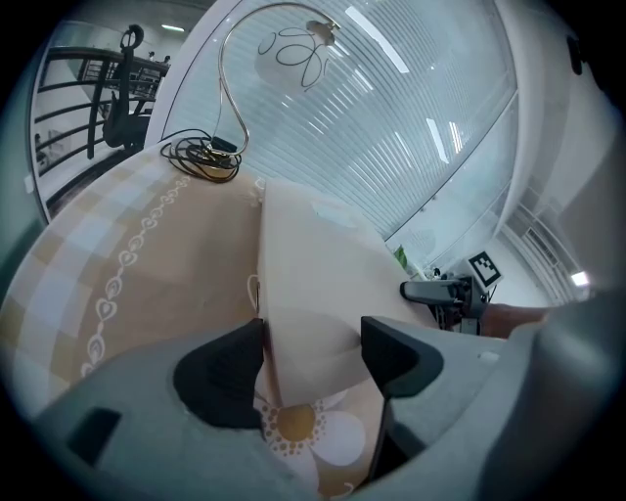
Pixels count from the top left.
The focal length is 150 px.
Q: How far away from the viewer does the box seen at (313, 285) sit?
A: 11 cm
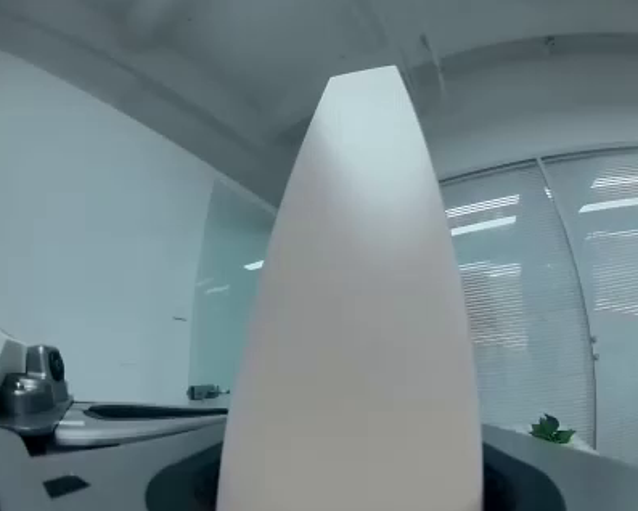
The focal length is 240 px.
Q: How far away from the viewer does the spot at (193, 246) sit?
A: 146 cm
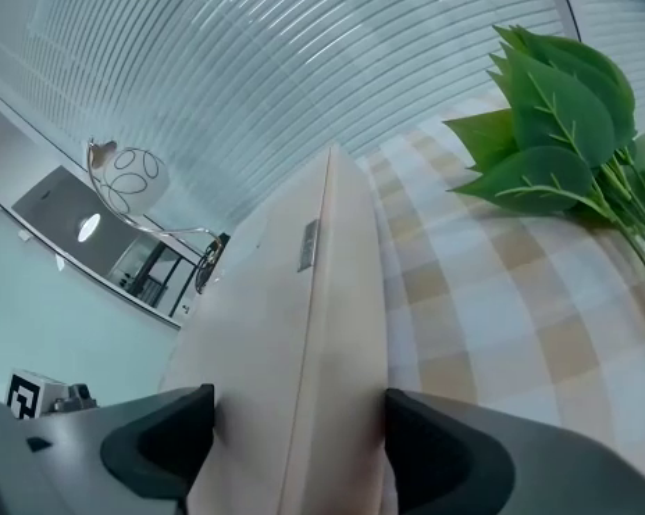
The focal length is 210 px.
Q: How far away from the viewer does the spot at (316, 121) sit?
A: 37 cm
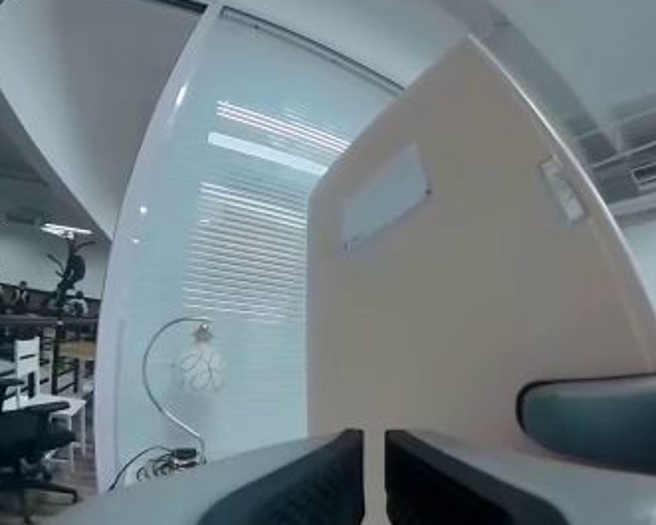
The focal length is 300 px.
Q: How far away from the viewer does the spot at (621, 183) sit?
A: 263 cm
